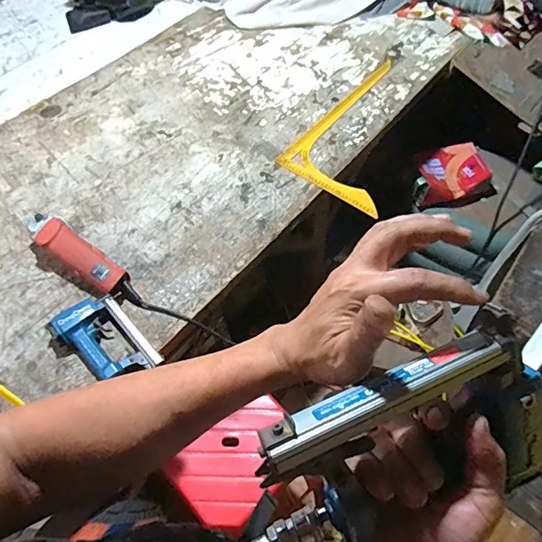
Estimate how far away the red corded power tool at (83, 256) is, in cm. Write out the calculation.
Opposite edges: (33, 224), (118, 291)
True size across the line of sight ≈ 22.0 cm
Size in pixels = √((118 - 33)² + (291 - 224)²) = 108 px
Focal length ≈ 440 px
Depth = focal length · true size / size in pixels = 440 · 22.0 / 108 = 89.6 cm
